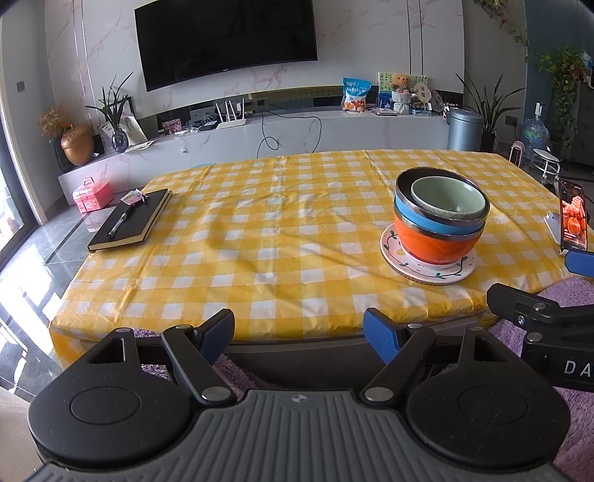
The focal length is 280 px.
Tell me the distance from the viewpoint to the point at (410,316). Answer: about 30.1 centimetres
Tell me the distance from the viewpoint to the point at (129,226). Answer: about 47.6 centimetres
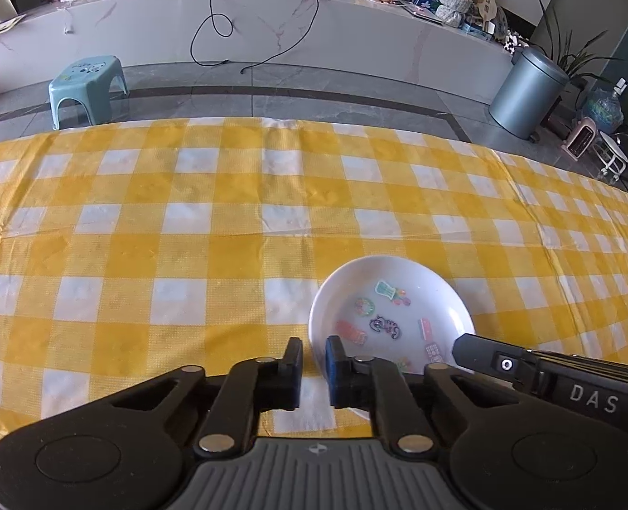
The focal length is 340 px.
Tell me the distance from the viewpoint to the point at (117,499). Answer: about 3.8 centimetres
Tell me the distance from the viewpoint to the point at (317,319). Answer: about 16.6 centimetres
